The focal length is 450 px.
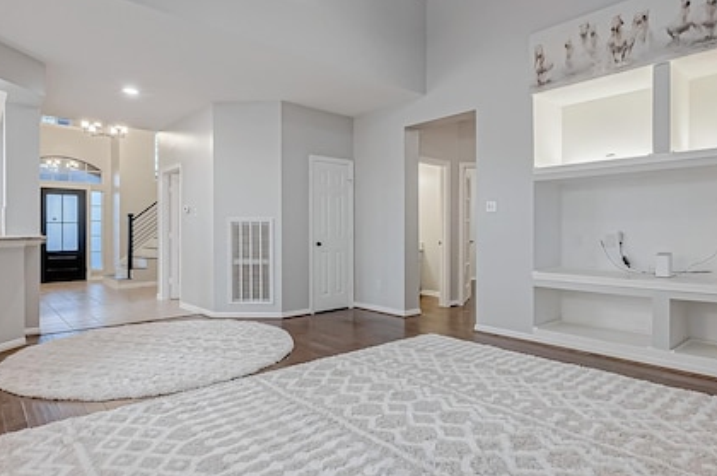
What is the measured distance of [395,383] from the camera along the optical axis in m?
3.17

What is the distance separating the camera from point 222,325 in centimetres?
508

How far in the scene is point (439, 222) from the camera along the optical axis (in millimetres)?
7266

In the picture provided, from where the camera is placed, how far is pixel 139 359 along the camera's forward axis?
3783mm

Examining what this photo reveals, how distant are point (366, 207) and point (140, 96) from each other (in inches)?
126

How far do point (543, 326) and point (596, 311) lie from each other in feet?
1.94

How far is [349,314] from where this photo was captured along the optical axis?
6036 millimetres

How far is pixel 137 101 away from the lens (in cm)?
574

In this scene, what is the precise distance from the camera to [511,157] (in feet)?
15.6

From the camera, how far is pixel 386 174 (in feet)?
20.4

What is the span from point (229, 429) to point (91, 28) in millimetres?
3367

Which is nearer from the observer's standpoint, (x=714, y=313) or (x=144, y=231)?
(x=714, y=313)

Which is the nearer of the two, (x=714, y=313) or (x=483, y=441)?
(x=483, y=441)

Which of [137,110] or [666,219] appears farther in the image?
[137,110]

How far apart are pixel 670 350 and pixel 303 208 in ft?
14.0

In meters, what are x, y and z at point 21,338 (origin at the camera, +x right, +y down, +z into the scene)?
(-3.27, 0.97, 4.43)

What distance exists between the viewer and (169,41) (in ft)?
13.1

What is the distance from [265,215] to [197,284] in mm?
1423

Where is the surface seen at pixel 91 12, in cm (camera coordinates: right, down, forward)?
(-204, -172, 347)

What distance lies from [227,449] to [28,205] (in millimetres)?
3955

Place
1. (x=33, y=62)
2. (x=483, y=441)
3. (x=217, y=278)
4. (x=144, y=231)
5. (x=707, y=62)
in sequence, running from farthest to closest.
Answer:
1. (x=144, y=231)
2. (x=217, y=278)
3. (x=33, y=62)
4. (x=707, y=62)
5. (x=483, y=441)

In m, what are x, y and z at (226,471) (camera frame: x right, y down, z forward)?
(-0.58, 1.03, 2.02)

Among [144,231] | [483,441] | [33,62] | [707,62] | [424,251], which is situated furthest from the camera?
[144,231]
